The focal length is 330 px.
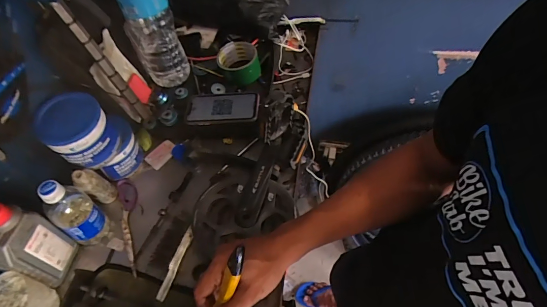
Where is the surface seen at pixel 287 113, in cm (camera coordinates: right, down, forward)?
(2.6, -7.3, 61.3)

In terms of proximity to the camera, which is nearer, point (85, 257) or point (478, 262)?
point (478, 262)

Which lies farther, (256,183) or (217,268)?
(256,183)

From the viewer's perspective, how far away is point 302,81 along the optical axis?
2.637 ft

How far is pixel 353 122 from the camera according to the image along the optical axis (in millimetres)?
1207

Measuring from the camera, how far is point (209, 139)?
712 millimetres

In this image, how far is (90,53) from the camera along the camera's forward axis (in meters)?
0.539

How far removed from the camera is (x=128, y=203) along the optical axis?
0.629 metres

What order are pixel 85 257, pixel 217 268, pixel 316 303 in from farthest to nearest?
pixel 316 303, pixel 85 257, pixel 217 268

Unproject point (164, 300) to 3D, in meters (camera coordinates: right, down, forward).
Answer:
(-0.178, 0.239, 0.530)

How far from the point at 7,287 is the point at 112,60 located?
0.428 metres

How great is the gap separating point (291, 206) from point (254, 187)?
0.072 metres

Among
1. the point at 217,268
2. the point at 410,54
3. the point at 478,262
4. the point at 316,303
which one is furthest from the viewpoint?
the point at 316,303

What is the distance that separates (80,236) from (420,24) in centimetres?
92.5

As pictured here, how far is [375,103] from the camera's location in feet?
3.739

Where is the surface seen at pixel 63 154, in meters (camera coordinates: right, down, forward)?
(-0.339, 0.003, 0.526)

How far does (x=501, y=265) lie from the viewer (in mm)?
213

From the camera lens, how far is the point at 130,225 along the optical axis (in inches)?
24.26

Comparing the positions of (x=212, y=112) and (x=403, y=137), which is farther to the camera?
(x=403, y=137)

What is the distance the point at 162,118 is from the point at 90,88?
144 millimetres

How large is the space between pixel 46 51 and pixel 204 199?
344mm

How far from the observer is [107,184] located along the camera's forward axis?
0.611m

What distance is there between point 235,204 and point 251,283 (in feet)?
0.694
